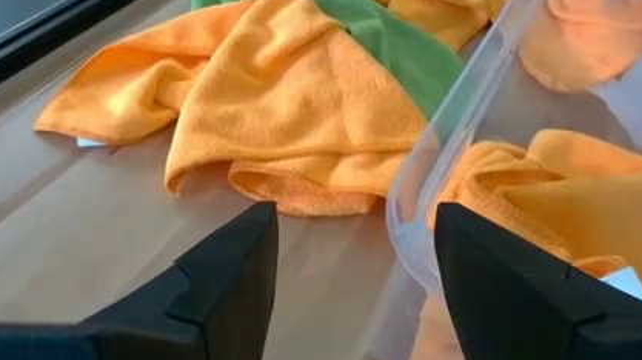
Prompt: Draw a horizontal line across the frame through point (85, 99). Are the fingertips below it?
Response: yes

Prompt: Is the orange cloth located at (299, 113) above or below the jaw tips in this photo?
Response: above

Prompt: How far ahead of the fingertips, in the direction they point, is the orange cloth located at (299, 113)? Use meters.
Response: 0.237 meters

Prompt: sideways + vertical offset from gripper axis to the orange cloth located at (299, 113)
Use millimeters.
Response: left 24 millimeters, down 45 millimeters

